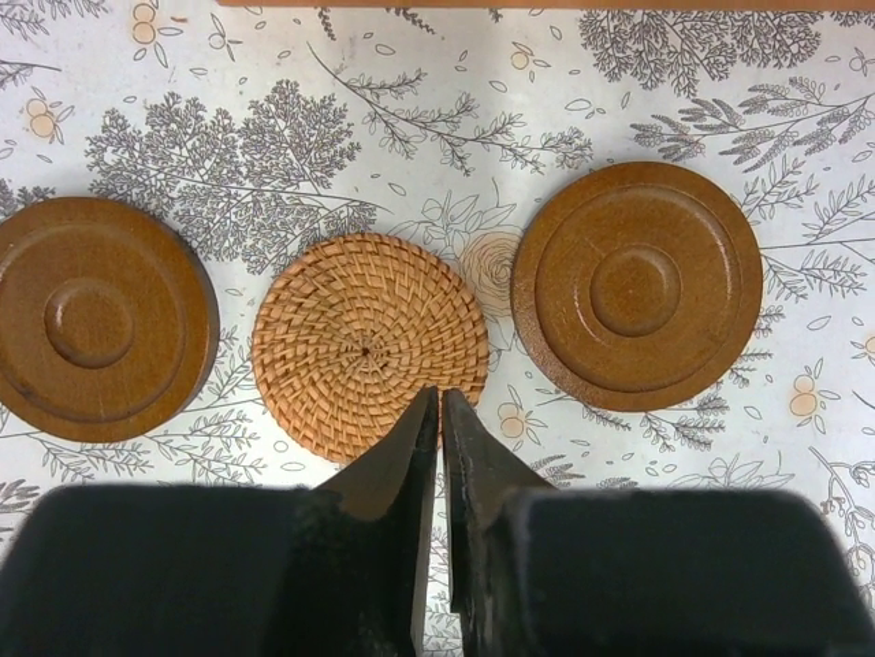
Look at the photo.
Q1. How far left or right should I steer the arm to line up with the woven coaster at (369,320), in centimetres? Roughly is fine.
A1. 3 left

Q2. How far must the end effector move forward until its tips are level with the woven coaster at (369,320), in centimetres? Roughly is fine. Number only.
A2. 8

